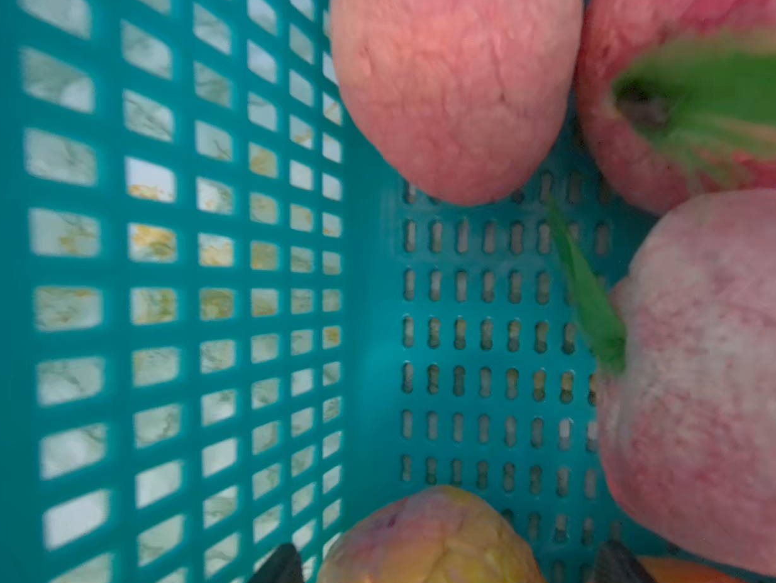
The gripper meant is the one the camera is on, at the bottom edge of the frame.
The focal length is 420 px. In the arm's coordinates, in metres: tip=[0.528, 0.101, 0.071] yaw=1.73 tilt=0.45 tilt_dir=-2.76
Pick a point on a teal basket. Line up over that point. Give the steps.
Teal basket: at (163, 339)
Going straight down, the gripper lands at: (443, 541)
Error right in the picture: about -0.051 m
Error up in the picture: about 0.048 m
Picture right, in the arm's axes = (cos(yaw), sin(yaw)) = (cos(1.73), sin(1.73)) = (-0.159, 0.987)
Picture up, in the arm's axes = (-sin(yaw), cos(yaw)) = (-0.987, -0.159)
Move = error right * picture right + error up * picture up = -0.051 * (-0.159, 0.987) + 0.048 * (-0.987, -0.159) = (-0.039, -0.058) m
Goal = tip + move = (0.528, 0.101) + (-0.039, -0.058) = (0.489, 0.043) m
Distance to move = sqrt((-0.039)^2 + (-0.058)^2) = 0.070 m
Lined up already (within 0.02 m)? 0.070 >= 0.02, so no
